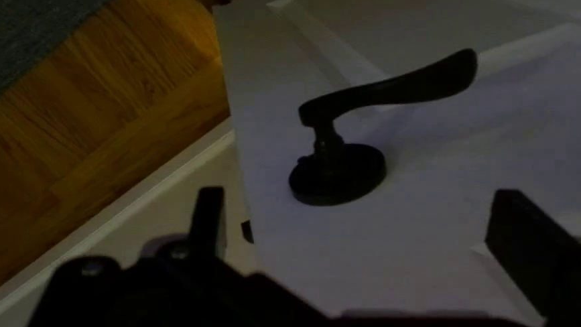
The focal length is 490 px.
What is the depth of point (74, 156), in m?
1.258
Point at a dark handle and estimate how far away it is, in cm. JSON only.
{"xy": [439, 80], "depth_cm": 28.5}
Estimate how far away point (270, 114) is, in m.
0.462
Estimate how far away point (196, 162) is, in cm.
118.1
